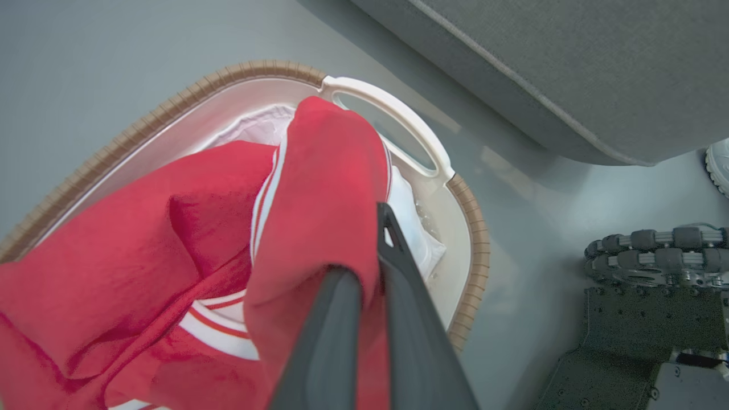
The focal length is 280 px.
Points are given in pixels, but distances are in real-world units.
**Distance between pixel (132, 197) and pixel (88, 59) please
Reply in plain English.**
Around 0.311m.

**From where the camera is, is pixel (88, 59) the more distant one compared to pixel (125, 139)?**
yes

**Could you figure out which of pixel (132, 197) and pixel (614, 286) is farther away? Reply in plain English.**
Probably pixel (614, 286).

**Which of pixel (311, 89) and pixel (175, 207) is at the greater distance from the camera? Reply in plain English.**
Pixel (311, 89) is deeper.

**Distance of pixel (614, 286) relative to pixel (175, 207)? Reply in plain English.**
My estimate is 0.439m.

